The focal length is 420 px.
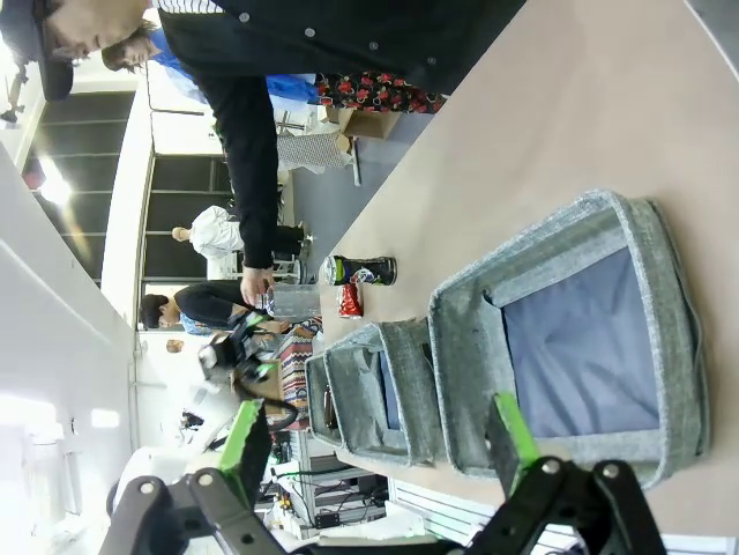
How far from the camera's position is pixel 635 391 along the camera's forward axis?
1.001ft

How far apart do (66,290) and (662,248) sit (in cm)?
408.0

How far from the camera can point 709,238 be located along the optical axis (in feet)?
0.80

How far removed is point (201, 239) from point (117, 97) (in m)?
4.03

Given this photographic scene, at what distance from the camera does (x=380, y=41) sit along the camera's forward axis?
569mm

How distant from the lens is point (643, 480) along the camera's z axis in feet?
0.75

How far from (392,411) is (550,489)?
725 millimetres

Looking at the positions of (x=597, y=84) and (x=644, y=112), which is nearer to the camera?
(x=644, y=112)

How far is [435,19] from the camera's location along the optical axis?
543 mm

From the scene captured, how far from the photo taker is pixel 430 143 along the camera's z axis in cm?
65.5

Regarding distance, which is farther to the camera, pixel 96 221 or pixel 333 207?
pixel 96 221

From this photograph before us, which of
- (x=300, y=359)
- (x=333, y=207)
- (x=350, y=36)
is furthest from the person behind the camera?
(x=333, y=207)

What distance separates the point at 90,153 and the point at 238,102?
6.78m

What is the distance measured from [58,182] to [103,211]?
56.97 inches

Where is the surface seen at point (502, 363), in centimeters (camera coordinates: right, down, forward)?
(16.1, 9.4, 48.1)

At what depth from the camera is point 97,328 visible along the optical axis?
3.92 metres

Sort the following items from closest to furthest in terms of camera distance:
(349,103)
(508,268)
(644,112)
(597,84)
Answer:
(644,112) < (597,84) < (508,268) < (349,103)

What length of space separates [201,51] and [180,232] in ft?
15.18

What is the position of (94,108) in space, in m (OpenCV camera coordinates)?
(-4.836, -3.105, 5.660)

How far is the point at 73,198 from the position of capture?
529.7 centimetres

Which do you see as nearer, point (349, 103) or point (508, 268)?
point (508, 268)

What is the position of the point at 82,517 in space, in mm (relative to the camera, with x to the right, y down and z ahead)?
(-2457, 1975, 2526)

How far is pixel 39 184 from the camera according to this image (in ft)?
12.81
